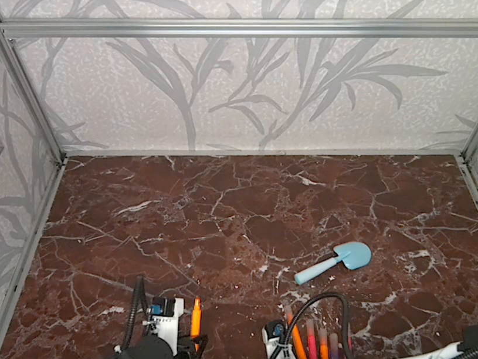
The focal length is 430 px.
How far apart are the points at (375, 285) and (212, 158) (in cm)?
55.7
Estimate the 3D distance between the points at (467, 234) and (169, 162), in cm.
80.3
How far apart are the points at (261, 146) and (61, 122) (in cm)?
56.3
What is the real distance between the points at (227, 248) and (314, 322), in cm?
26.8
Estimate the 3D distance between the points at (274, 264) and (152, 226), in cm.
31.9
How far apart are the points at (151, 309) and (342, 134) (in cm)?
78.4
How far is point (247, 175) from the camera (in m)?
1.191
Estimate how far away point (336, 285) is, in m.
0.978
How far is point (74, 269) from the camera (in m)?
1.001
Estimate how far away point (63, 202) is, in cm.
113.3
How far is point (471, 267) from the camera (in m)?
1.010
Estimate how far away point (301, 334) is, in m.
0.899
